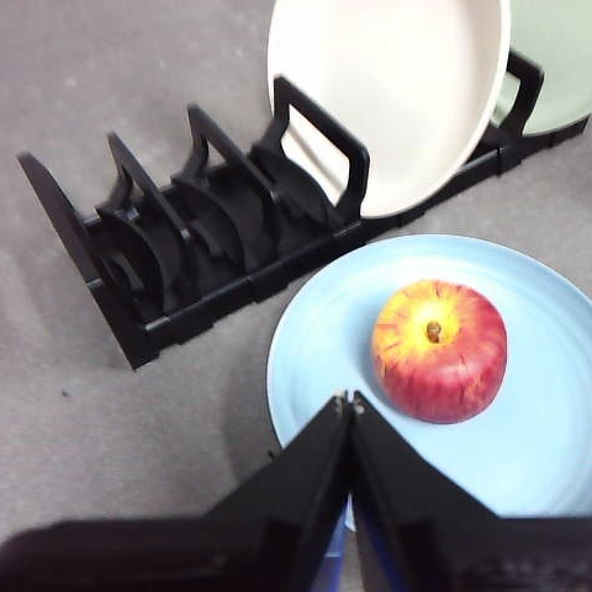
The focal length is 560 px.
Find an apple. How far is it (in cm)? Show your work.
Pixel: (439, 336)
Opposite edges: (439, 280), (439, 422)
Size in the image = 422 - 280 = 142 px
Actual size ~ 7.4 cm
Depth = focal length * actual size / size in the image = 560 * 7.4 / 142 = 29.2 cm
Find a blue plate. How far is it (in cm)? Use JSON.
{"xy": [554, 449], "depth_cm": 29.8}
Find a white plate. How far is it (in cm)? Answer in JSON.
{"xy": [406, 70], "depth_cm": 35.9}
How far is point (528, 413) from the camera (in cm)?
31.2
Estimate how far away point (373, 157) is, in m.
0.38
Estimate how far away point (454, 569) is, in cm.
5.2
